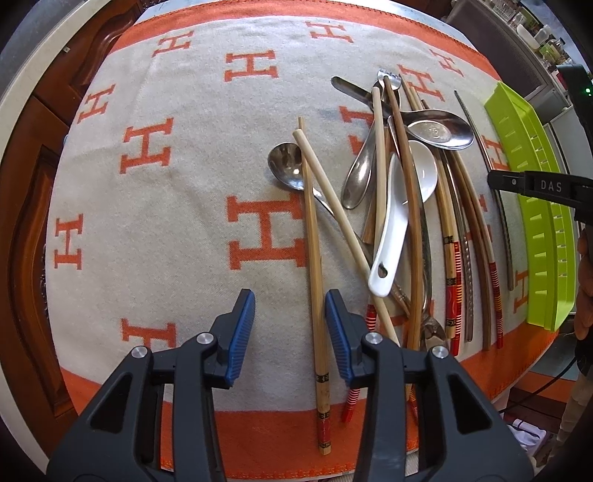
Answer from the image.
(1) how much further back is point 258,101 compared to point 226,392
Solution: Roughly 1.4 in.
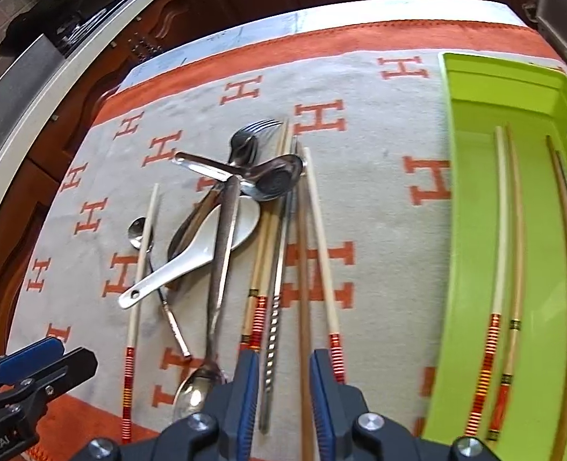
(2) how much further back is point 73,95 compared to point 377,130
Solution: Roughly 9.6 in.
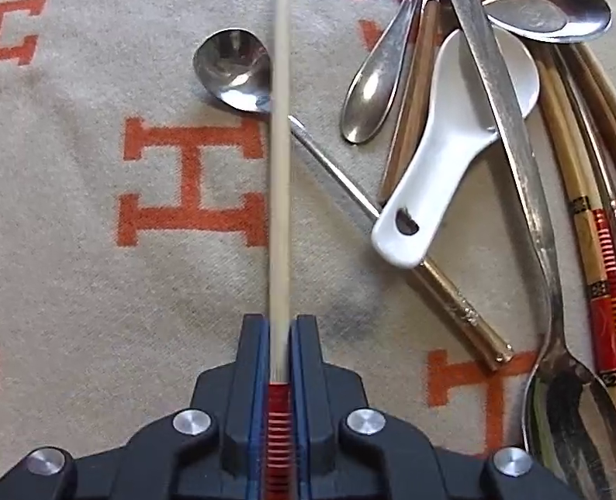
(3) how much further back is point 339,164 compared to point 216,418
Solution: Roughly 2.6 in.
